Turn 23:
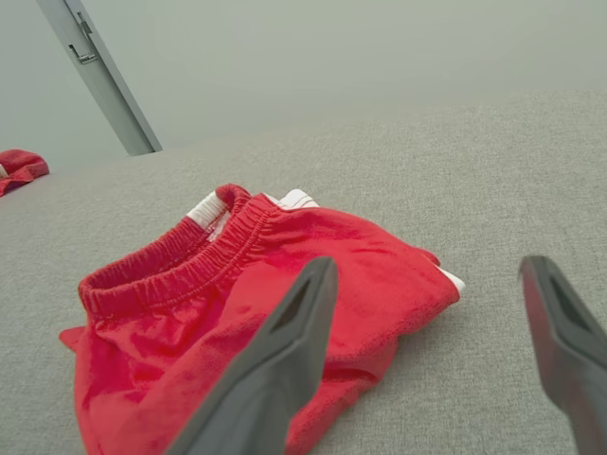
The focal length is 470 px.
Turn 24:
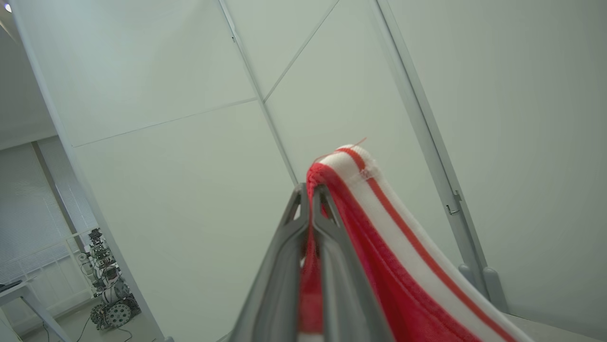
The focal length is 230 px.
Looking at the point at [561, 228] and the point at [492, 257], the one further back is the point at [492, 257].
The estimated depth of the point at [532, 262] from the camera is 0.540 metres.
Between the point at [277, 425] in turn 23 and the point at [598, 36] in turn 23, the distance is 0.765 metres.
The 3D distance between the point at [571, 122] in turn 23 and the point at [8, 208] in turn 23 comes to 0.541 metres.
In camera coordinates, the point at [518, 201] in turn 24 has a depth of 0.521 metres.
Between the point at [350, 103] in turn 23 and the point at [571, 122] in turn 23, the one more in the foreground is the point at [571, 122] in turn 23.
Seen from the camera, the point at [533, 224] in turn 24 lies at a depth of 0.513 metres.
